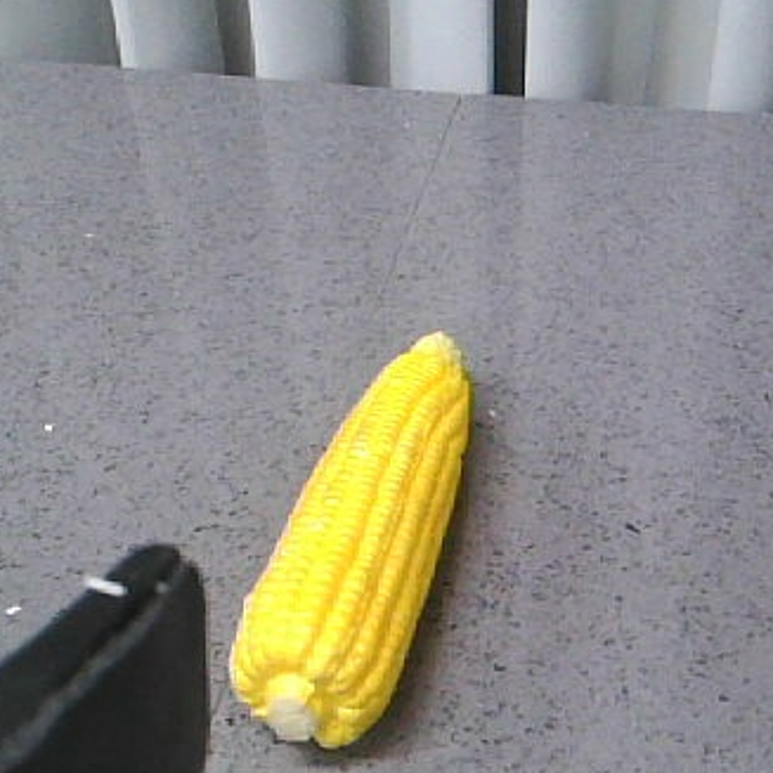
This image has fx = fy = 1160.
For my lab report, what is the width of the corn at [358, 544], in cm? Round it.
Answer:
That'd be about 5 centimeters.
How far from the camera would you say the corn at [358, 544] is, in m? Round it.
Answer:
0.35 meters from the camera.
